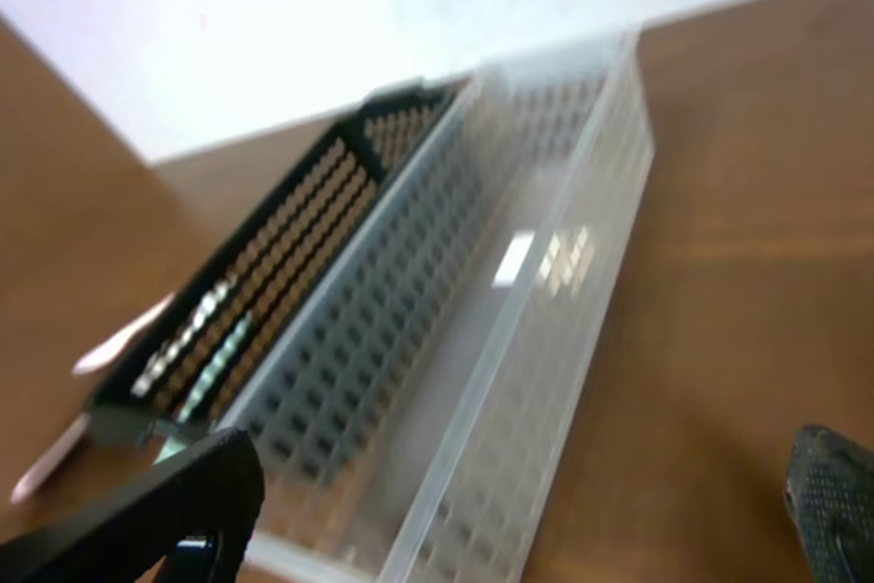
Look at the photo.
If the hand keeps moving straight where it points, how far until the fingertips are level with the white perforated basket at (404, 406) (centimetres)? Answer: 18.0
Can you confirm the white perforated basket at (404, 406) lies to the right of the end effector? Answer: No
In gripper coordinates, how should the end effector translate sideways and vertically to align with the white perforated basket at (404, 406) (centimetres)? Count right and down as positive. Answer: -6.1, 12.8
